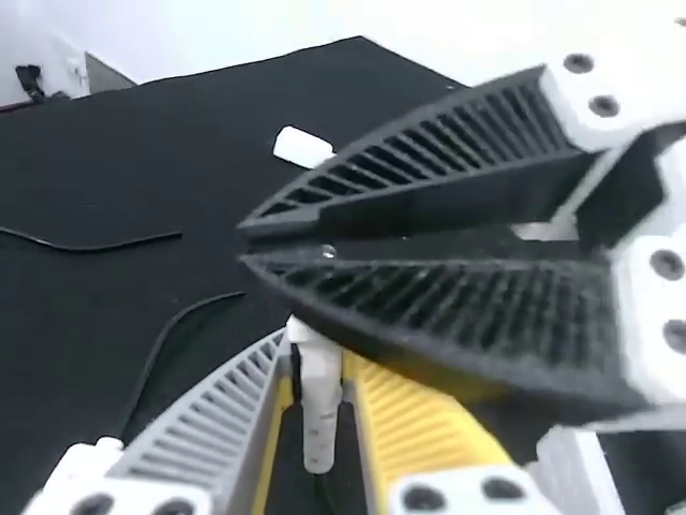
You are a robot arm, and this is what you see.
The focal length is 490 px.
Operator: Need to know how much deeper point x=325, y=46 is than point x=61, y=179. Answer in cm.
Robot: 29.6 cm
Operator: Need to know how much deeper the narrow white plastic plug at pixel x=316, y=422 is than point x=356, y=163. Answer in cm.
Robot: 2.9 cm
Operator: Need to know how much deeper point x=122, y=261 is than point x=628, y=49. Answer in cm.
Robot: 24.7 cm
Operator: Need to know how much deeper point x=406, y=35 is than point x=449, y=405. Answer in cm.
Robot: 65.1 cm
Operator: How long would a straight line from the narrow white plastic plug at pixel x=316, y=422 to point x=325, y=46 be in cm?
Robot: 65.0 cm
